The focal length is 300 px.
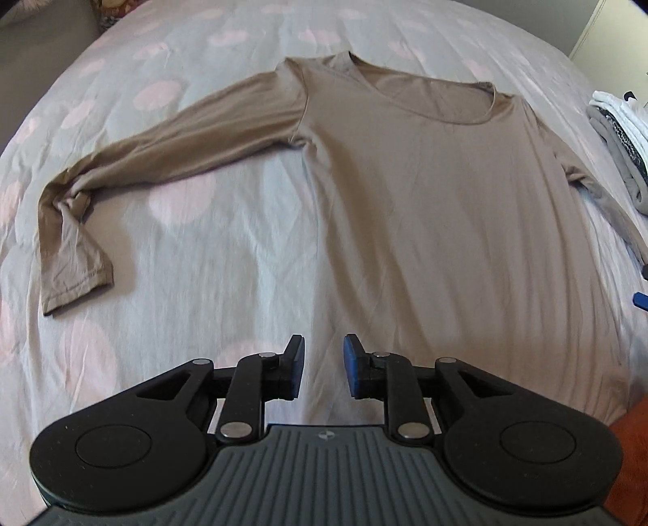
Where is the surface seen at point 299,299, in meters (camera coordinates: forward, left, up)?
(0.227, 0.019, -0.022)

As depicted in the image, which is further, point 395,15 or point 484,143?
point 395,15

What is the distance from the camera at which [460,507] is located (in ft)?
0.118

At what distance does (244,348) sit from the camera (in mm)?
208

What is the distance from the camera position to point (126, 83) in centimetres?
32.6

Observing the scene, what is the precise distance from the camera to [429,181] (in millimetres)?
288

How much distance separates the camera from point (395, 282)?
0.792 feet

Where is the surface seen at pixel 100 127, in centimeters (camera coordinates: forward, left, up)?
(28.5, 30.1, 19.0)

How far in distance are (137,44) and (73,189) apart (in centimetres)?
42.9

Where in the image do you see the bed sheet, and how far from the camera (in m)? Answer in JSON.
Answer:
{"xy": [211, 250], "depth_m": 0.235}

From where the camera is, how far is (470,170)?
0.996 feet

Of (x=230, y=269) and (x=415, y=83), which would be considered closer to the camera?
(x=230, y=269)

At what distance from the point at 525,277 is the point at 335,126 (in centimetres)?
25.6

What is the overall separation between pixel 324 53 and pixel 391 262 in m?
0.348

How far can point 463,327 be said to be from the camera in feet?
0.756

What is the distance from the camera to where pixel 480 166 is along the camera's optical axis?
12.17 inches

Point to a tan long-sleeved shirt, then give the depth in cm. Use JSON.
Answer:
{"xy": [426, 193], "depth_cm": 28.1}

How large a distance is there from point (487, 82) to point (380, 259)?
15.84 inches

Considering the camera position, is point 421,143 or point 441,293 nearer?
point 441,293
